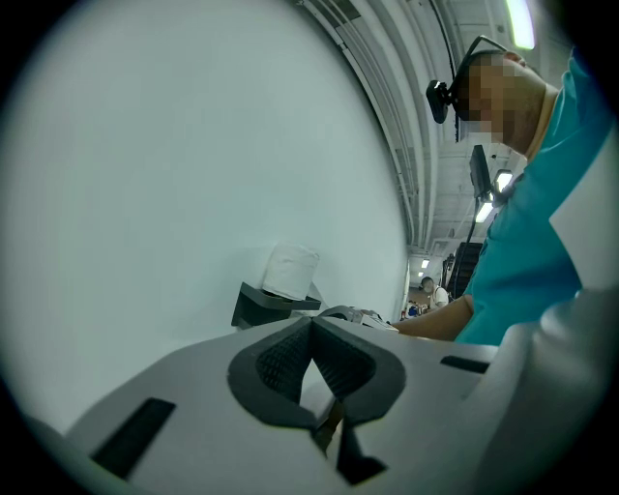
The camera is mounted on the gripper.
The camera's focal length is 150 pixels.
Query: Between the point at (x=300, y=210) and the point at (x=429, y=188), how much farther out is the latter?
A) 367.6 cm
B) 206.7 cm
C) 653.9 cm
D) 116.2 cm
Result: D) 116.2 cm
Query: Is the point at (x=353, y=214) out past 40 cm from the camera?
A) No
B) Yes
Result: B) Yes
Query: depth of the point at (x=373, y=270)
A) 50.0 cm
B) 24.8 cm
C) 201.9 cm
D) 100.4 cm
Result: D) 100.4 cm
